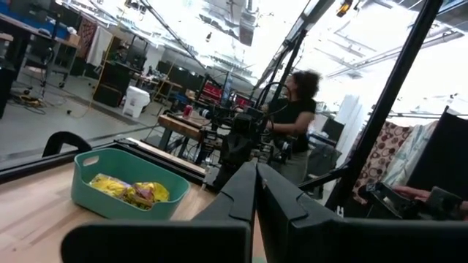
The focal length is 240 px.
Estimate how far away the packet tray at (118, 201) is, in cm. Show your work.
True size ≈ 18.9 cm
Opposite edges: (75, 166), (174, 210)
Apparent size = √((174 - 75)² + (210 - 166)²) = 108 px
Depth = focal length × true size / apparent size = 240 × 18.9 / 108 = 42.0 cm
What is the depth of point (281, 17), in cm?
420.0
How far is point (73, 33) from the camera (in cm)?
478.7
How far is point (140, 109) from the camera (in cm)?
533.5
